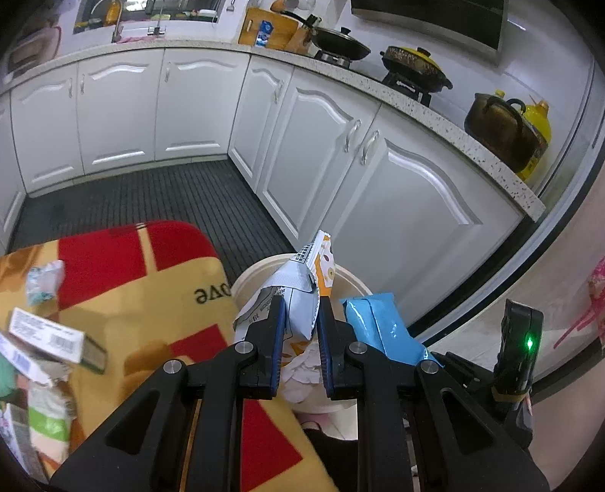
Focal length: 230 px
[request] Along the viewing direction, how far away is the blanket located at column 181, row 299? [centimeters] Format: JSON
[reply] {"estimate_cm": 21.6}
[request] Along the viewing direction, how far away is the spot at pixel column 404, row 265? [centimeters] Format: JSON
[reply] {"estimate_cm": 57.8}
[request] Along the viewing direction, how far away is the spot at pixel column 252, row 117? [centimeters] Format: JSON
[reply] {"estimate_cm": 103.5}
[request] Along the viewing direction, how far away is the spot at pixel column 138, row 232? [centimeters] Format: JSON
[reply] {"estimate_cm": 24.8}
